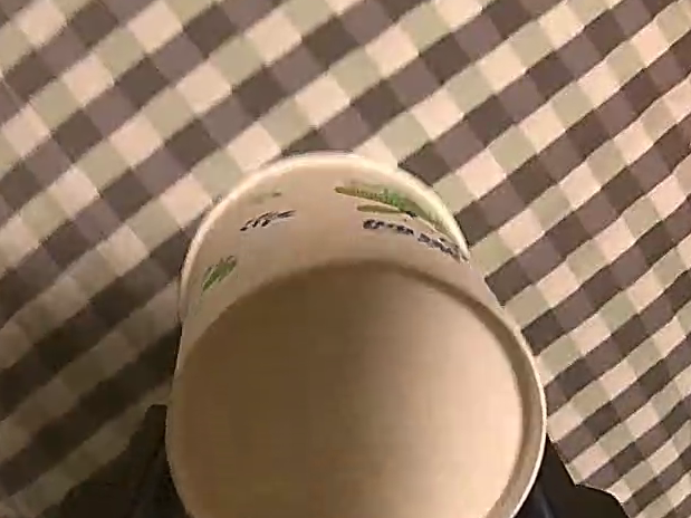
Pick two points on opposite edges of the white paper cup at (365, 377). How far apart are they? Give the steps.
True size ≈ 5.2 cm
Endpoints: (177, 360), (541, 393)
Size in the image = √((541 - 177)² + (393 - 360)²) = 365 px
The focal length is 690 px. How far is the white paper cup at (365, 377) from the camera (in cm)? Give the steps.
Distance = focal length × true size / size in the image = 690 × 5.2 / 365 = 9.8 cm
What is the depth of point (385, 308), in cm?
9.2
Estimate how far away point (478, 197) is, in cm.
17.2
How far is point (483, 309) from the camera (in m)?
0.092
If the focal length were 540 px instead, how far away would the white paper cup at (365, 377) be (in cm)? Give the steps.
Distance = focal length × true size / size in the image = 540 × 5.2 / 365 = 7.7 cm
